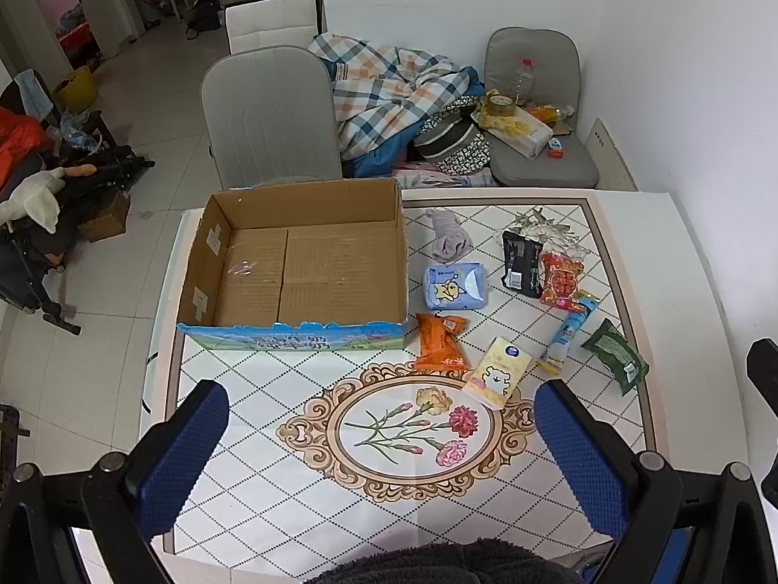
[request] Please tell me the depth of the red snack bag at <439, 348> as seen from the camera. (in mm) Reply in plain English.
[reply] From where the picture was taken, the red snack bag at <439, 348> is about 520 mm away.
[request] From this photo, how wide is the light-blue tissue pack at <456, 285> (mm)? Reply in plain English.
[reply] For the light-blue tissue pack at <456, 285>, the width is 102 mm.
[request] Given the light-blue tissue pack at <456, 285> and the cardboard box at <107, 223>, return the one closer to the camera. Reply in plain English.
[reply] The light-blue tissue pack at <456, 285> and the cardboard box at <107, 223> differ in depth, and the closer of them is the light-blue tissue pack.
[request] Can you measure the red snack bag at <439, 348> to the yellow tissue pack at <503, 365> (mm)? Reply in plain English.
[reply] The yellow tissue pack at <503, 365> lies at a distance from the red snack bag at <439, 348> of about 96 mm.
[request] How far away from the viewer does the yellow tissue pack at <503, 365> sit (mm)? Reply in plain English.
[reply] The camera sees the yellow tissue pack at <503, 365> at a depth of 498 mm.
